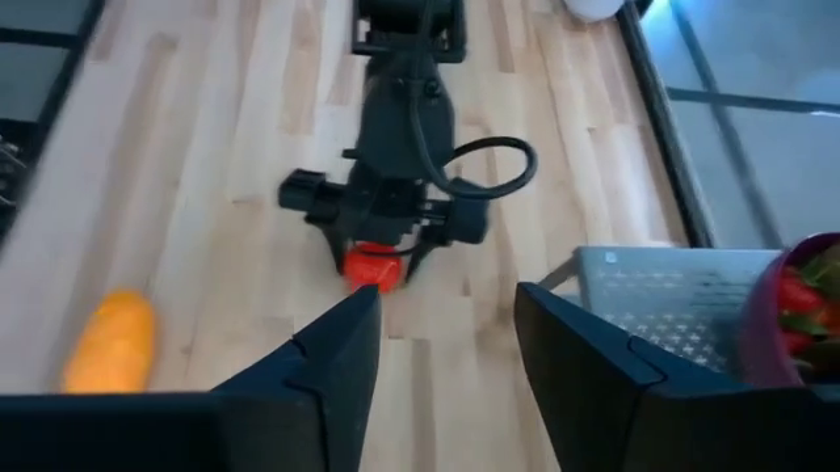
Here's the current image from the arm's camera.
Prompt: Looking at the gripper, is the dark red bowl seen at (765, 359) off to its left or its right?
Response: Right

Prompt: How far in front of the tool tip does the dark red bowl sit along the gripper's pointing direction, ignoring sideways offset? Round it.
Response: About 0.11 m

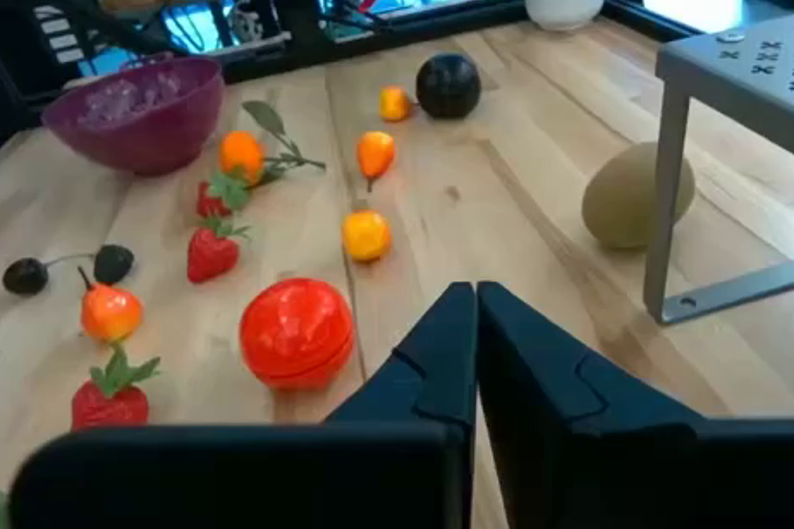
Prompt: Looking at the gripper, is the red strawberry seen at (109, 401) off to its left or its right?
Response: Left

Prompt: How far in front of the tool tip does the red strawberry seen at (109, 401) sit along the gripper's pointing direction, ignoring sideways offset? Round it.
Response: About 0.11 m

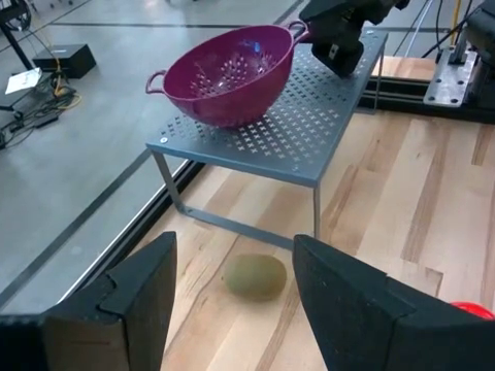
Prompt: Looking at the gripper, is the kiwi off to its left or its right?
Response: Right

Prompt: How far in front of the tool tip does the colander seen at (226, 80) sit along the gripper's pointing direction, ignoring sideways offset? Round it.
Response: About 0.33 m

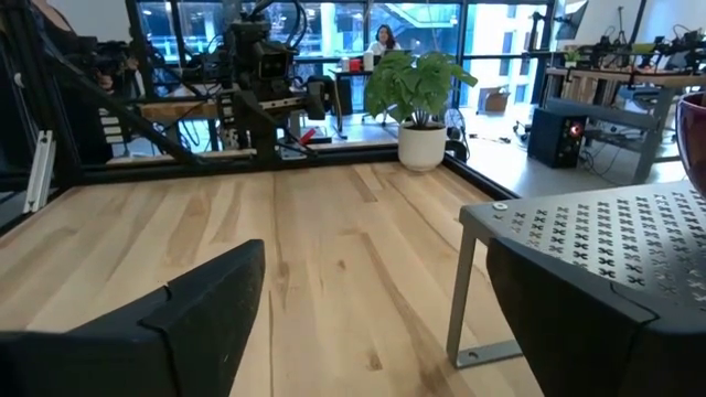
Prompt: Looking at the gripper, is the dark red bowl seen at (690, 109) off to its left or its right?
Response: Right

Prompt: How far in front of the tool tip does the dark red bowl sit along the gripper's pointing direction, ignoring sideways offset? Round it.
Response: About 0.08 m

